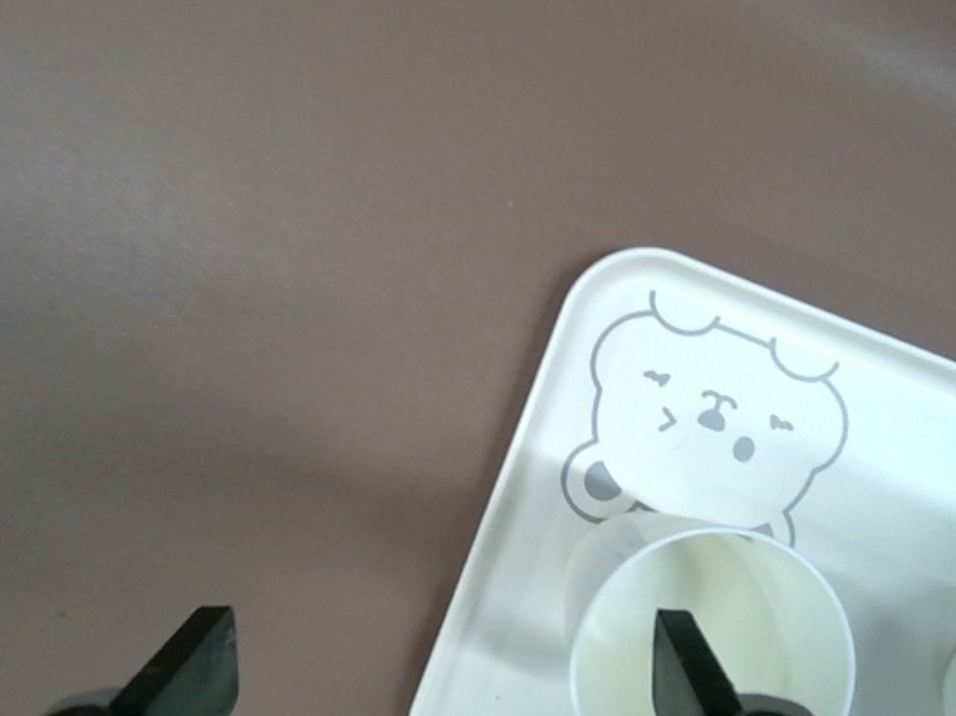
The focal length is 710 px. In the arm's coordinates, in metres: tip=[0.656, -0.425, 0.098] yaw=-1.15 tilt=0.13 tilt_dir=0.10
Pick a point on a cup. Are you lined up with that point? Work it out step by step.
Cup: at (770, 618)
Where the gripper would land: (451, 556)
Gap right in the picture ~ 0.101 m
Gap up in the picture ~ -0.014 m
Picture right, in the arm's axes = (cos(yaw), sin(yaw)) = (cos(-1.15), sin(-1.15)) = (0.408, -0.913)
Picture up, in the arm's axes = (-sin(yaw), cos(yaw)) = (0.913, 0.408)
Move = gap right * picture right + gap up * picture up = 0.101 * (0.408, -0.913) + (-0.014) * (0.913, 0.408) = (0.028, -0.098) m
New position = tip + move = (0.656, -0.425) + (0.028, -0.098) = (0.684, -0.523) m
Length of the move = sqrt(0.028**2 + (-0.098)**2) = 0.102 m
Lined up (within 0.02 m)? 0.102 >= 0.02, so no
